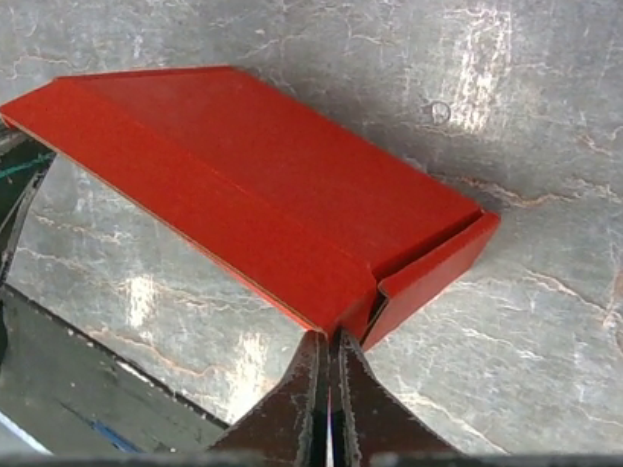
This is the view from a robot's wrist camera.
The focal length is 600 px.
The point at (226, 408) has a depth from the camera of 31.1 centimeters.
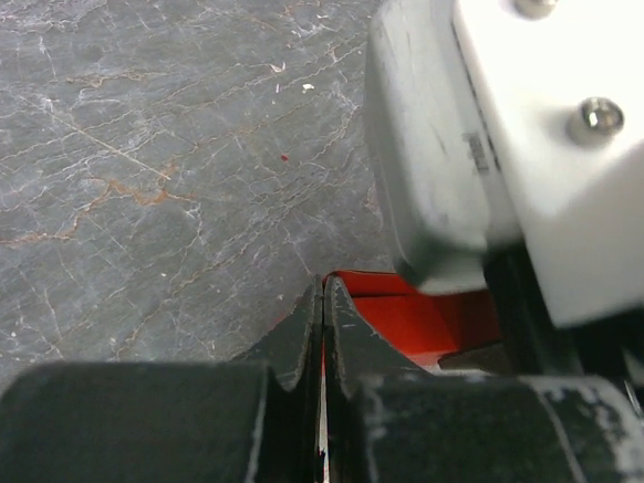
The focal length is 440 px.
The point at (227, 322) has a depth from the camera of 22.8 centimeters.
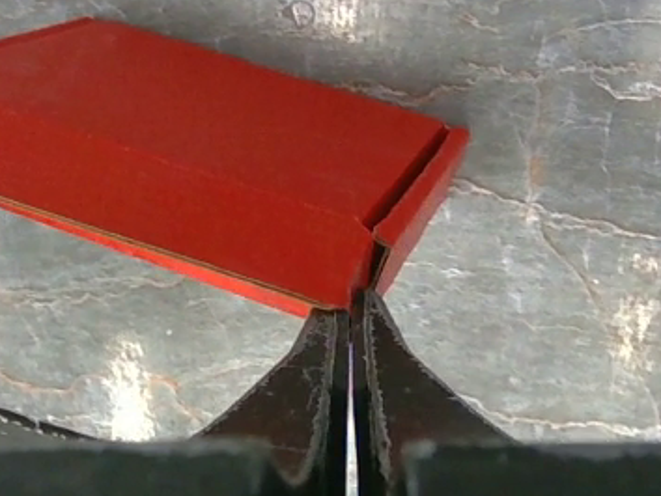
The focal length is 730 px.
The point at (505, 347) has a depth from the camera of 23.2 centimeters.
